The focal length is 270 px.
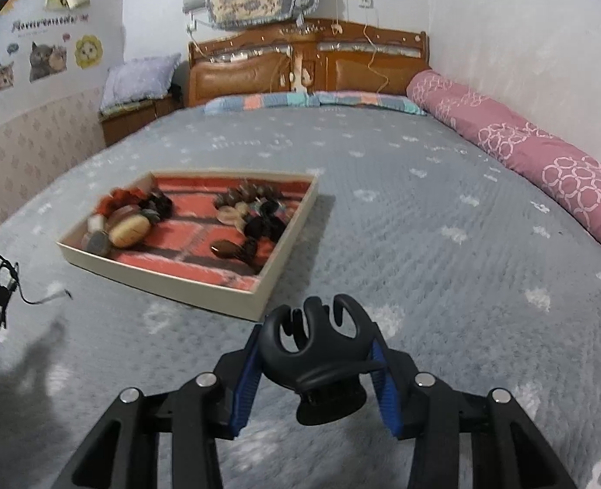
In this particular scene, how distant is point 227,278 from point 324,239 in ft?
0.378

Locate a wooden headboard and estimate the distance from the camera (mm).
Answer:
(308, 67), 1557 mm

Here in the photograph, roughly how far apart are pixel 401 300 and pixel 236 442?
17.5cm

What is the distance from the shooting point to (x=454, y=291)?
22.0 cm

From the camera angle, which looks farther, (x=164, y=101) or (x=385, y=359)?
(x=164, y=101)

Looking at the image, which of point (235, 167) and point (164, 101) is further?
point (164, 101)

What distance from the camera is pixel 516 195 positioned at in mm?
404

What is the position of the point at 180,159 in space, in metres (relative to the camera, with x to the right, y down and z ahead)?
(-0.305, -0.217, 0.609)

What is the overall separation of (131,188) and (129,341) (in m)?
0.317

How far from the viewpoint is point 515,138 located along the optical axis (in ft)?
1.864

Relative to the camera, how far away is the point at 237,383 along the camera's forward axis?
77 millimetres

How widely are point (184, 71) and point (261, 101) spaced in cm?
93.8

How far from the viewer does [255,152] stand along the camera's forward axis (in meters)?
0.601

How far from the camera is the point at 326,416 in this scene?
9.5cm

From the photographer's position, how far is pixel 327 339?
9.5 centimetres

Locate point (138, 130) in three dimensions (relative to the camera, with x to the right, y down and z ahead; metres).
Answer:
(-1.204, -0.856, 1.587)

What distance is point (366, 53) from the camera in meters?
1.490

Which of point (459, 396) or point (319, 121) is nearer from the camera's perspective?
point (459, 396)

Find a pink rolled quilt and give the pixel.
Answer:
[552, 174]
